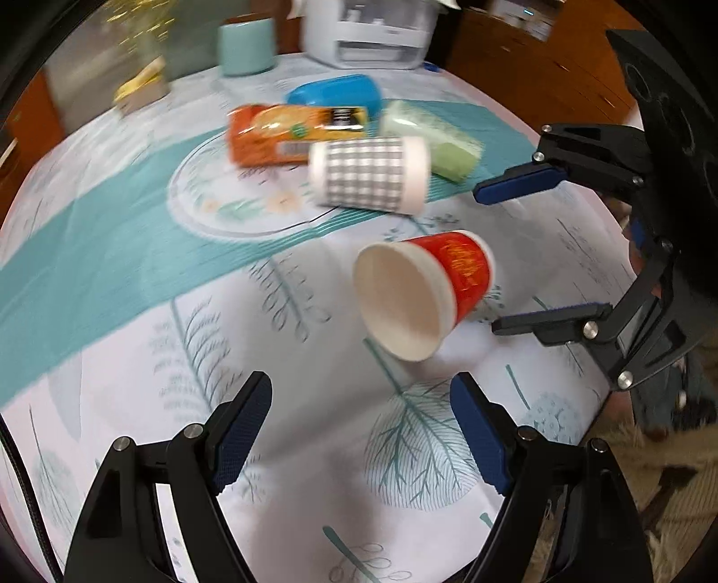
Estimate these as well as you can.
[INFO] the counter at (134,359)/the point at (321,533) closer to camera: the point at (321,533)
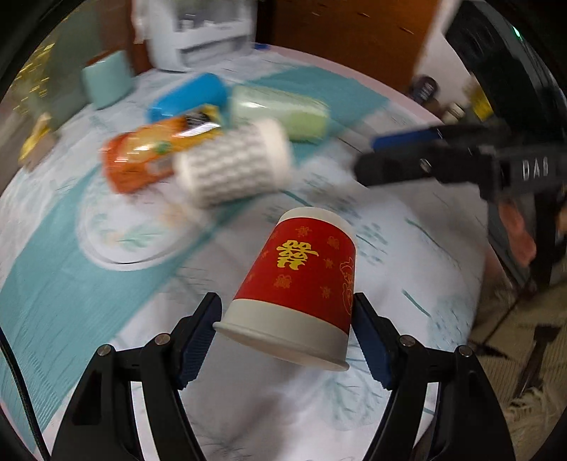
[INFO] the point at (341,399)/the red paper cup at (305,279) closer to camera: the red paper cup at (305,279)
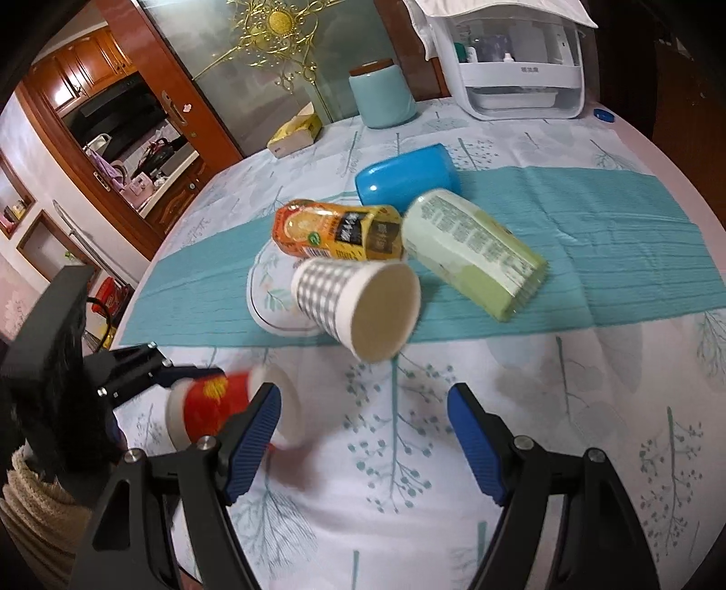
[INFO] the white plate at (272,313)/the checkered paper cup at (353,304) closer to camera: the checkered paper cup
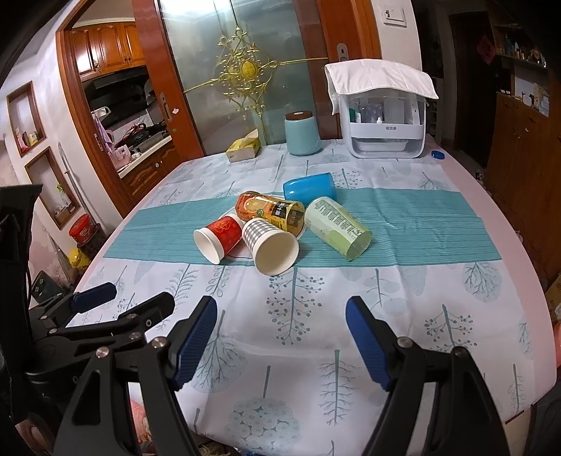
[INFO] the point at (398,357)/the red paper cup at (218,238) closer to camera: the point at (398,357)
